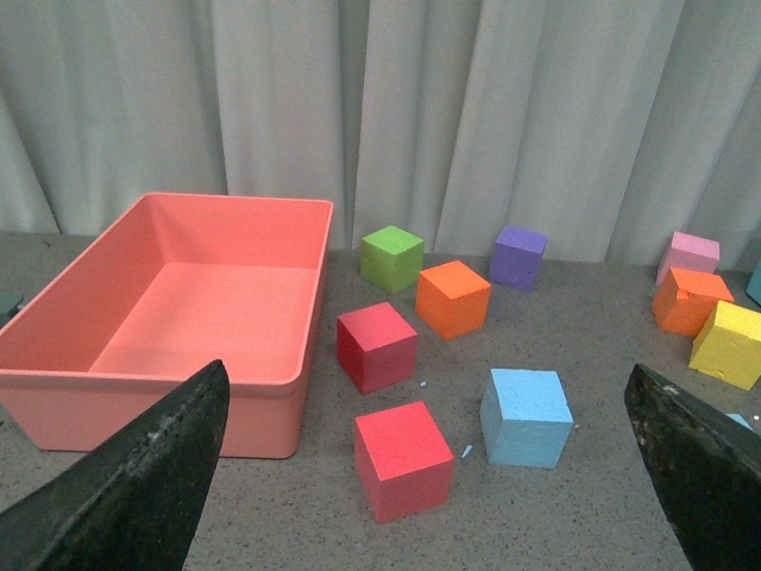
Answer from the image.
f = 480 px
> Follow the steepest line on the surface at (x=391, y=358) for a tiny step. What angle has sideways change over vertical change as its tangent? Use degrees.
1 degree.
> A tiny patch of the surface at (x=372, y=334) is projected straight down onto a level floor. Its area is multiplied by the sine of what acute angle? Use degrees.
89 degrees.
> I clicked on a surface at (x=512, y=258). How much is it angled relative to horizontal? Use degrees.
89 degrees.
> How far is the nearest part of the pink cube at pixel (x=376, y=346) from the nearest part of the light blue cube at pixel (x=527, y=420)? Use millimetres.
80 millimetres.
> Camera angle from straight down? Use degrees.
57 degrees.
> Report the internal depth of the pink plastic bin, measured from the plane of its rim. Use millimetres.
101 millimetres.
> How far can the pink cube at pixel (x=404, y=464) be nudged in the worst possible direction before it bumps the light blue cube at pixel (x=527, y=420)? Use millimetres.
54 millimetres.
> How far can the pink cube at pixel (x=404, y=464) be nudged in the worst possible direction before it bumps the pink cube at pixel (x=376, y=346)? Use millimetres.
74 millimetres.
